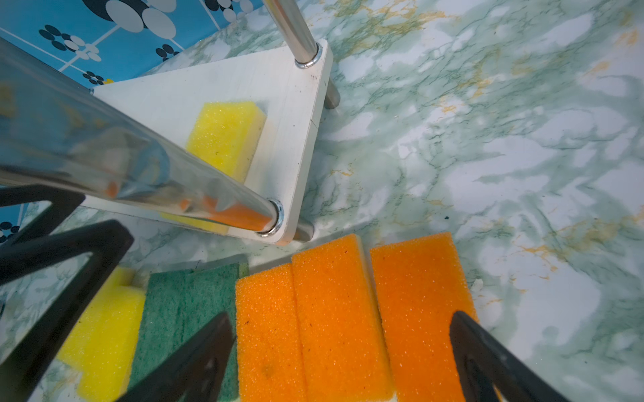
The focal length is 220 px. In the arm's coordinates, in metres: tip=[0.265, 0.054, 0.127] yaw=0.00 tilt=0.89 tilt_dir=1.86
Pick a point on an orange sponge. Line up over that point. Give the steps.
Orange sponge: at (421, 285)
Where the gripper would land: (378, 306)
Offset right in the picture ≈ 0.035 m
Offset up in the picture ≈ 0.015 m
Picture right, in the arm's axes = (cos(yaw), sin(yaw)) = (cos(0.00), sin(0.00)) = (1.000, 0.000)
Picture up, in the arm's axes = (-sin(yaw), cos(yaw)) = (0.000, 1.000)
Move = offset right * picture right + offset up * picture up = 0.035 * (1.000, 0.000) + 0.015 * (0.000, 1.000) = (0.035, 0.015) m
Goal = tip + move = (0.265, 0.054) + (0.035, 0.015) = (0.300, 0.069) m
Distance to move = sqrt(0.035^2 + 0.015^2) = 0.038 m
Lined up already (within 0.02 m)? 0.038 >= 0.02, so no
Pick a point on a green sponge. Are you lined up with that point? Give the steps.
Green sponge: at (189, 295)
Where the gripper would land: (378, 306)
Offset right in the picture ≈ -0.213 m
Offset up in the picture ≈ 0.006 m
Picture right, in the arm's axes = (cos(yaw), sin(yaw)) = (cos(0.00), sin(0.00)) = (1.000, 0.000)
Picture up, in the arm's axes = (-sin(yaw), cos(yaw)) = (0.000, 1.000)
Move = offset right * picture right + offset up * picture up = -0.213 * (1.000, 0.000) + 0.006 * (0.000, 1.000) = (-0.213, 0.006) m
Goal = tip + move = (0.265, 0.054) + (-0.213, 0.006) = (0.052, 0.060) m
Distance to move = sqrt((-0.213)^2 + 0.006^2) = 0.213 m
Lined up (within 0.02 m)? 0.213 >= 0.02, so no
